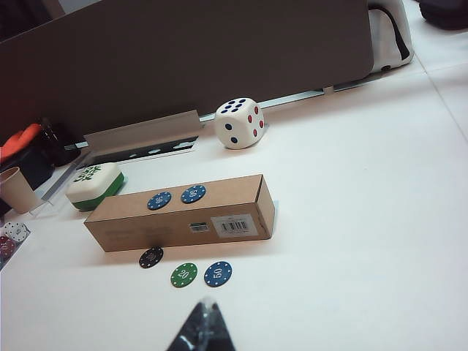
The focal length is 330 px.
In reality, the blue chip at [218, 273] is 3.9 cm wide.
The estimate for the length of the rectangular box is 30.2 cm.
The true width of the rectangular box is 9.1 cm.
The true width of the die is 10.7 cm.
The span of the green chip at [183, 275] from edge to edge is 4.0 cm.
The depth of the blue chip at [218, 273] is 44.0 cm.
